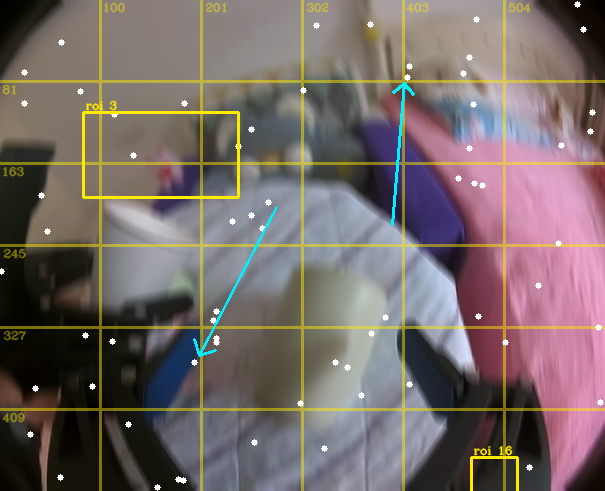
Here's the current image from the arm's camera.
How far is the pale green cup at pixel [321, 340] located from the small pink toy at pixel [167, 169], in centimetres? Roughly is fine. 84cm
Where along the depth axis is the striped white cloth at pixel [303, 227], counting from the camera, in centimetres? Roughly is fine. 27cm
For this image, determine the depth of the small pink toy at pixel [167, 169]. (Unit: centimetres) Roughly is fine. 71cm
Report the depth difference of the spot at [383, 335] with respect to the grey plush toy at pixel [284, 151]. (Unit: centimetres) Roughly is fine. -52cm
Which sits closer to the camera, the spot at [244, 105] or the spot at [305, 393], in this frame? the spot at [305, 393]
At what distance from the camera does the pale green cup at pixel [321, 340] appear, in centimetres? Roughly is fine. 13cm
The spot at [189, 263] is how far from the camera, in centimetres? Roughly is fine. 29cm
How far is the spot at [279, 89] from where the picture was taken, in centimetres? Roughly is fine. 69cm
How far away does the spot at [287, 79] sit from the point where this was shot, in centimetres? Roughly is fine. 69cm
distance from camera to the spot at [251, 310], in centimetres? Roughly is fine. 23cm
